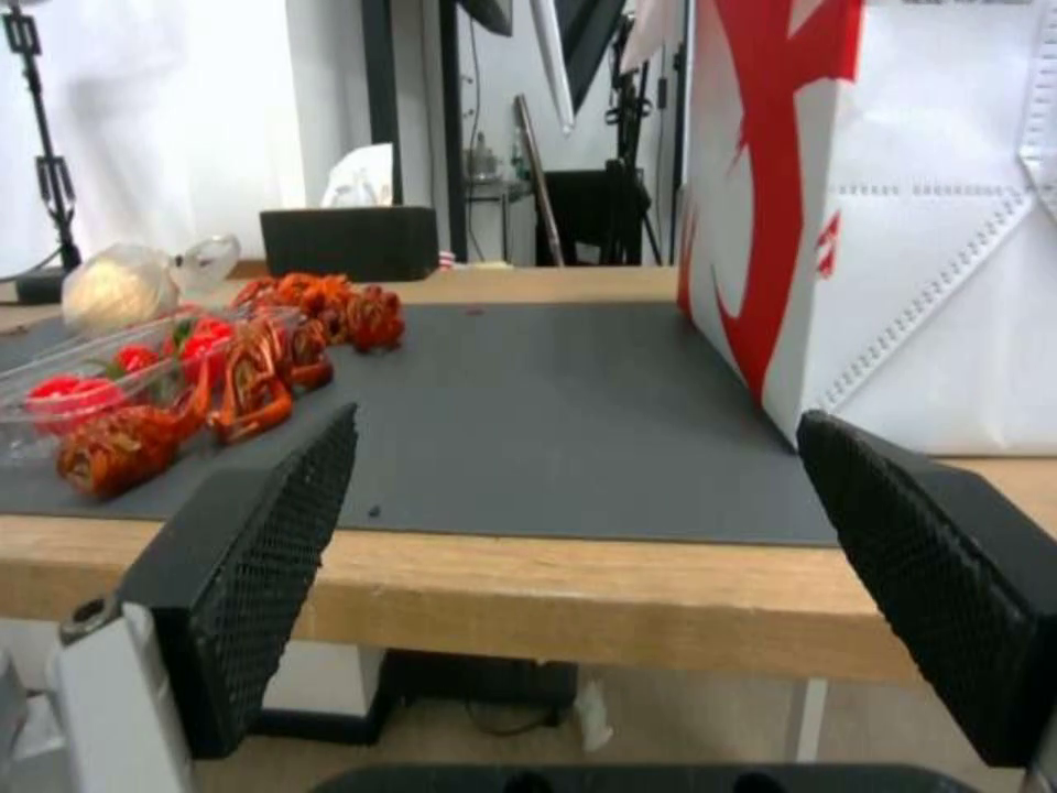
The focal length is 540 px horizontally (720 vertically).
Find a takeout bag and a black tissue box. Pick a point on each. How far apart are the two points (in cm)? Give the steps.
Takeout bag: pixel (868, 251), depth ≈ 24.1 cm
Black tissue box: pixel (372, 243), depth ≈ 74.9 cm
Gap in the image plane ≈ 38.9 cm
Depth gap = 74.9 - 24.1 = 50.8 cm
Straight-line distance = √(gap in the image plane² + depth gap²) = √(38.9² + 50.8²) = 64.0 cm
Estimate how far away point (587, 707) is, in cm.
114.3
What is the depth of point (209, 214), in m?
0.843
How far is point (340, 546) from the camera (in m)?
0.221
